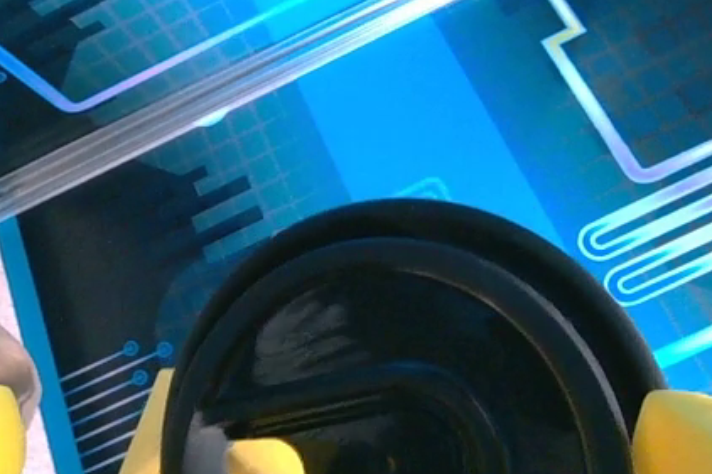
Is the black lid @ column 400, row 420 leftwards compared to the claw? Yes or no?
no

